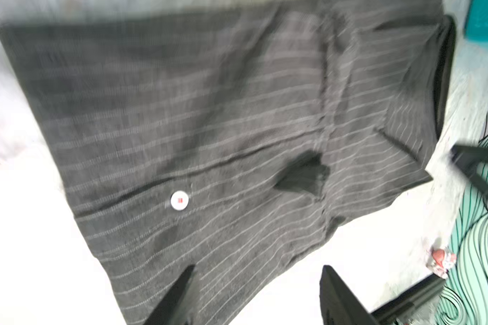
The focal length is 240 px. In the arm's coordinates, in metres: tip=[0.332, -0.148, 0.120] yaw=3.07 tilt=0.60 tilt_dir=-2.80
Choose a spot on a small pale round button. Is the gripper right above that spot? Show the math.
Small pale round button: pixel (180, 197)
Where the gripper would land: (186, 183)
Error right in the image ≈ -0.004 m
Error up in the image ≈ -0.008 m
Image right, in the arm's axes = (cos(yaw), sin(yaw)) = (cos(3.07), sin(3.07)) = (-0.997, 0.072)
Image up, in the arm's axes = (-sin(yaw), cos(yaw)) = (-0.072, -0.997)
Move = error right × image right + error up × image up = -0.004 × (-0.997, 0.072) + (-0.008) × (-0.072, -0.997) = (0.005, 0.008) m
New position = tip + move = (0.332, -0.148) + (0.005, 0.008) = (0.337, -0.140) m
Length of the move = √(0.005² + 0.008²) = 0.009 m
Lined up (within 0.02 m)? 0.009 < 0.02, so yes
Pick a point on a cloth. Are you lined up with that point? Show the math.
Cloth: pixel (267, 108)
Where the gripper would land: (186, 183)
Error right in the image ≈ 0.068 m
Error up in the image ≈ 0.048 m
Image right, in the arm's axes = (cos(yaw), sin(yaw)) = (cos(3.07), sin(3.07)) = (-0.997, 0.072)
Image up, in the arm's axes = (-sin(yaw), cos(yaw)) = (-0.072, -0.997)
Move = error right × image right + error up × image up = 0.068 × (-0.997, 0.072) + 0.048 × (-0.072, -0.997) = (-0.071, -0.043) m
New position = tip + move = (0.332, -0.148) + (-0.071, -0.043) = (0.261, -0.191) m
Length of the move = √((-0.071)² + (-0.043)²) = 0.083 m
Lined up (within 0.02 m)? 0.083 ≥ 0.02, so no
